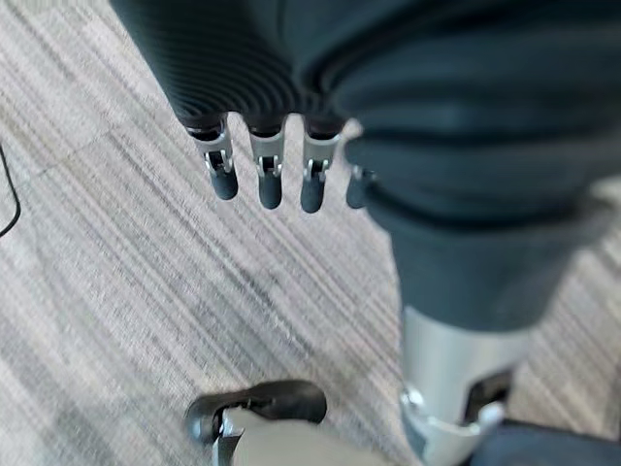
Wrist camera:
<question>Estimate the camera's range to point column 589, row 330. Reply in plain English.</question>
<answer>The depth of point column 589, row 330 is 0.487 m.</answer>
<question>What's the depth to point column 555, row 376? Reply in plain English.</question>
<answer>The range from the camera to point column 555, row 376 is 0.458 m.</answer>
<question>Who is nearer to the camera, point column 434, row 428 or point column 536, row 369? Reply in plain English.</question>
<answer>In the comparison between point column 434, row 428 and point column 536, row 369, the closer to the camera is point column 434, row 428.</answer>
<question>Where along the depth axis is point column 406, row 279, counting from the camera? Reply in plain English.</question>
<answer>Seen from the camera, point column 406, row 279 lies at a depth of 0.064 m.</answer>
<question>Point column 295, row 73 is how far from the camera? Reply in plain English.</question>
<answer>The camera's distance to point column 295, row 73 comes out to 0.063 m.</answer>
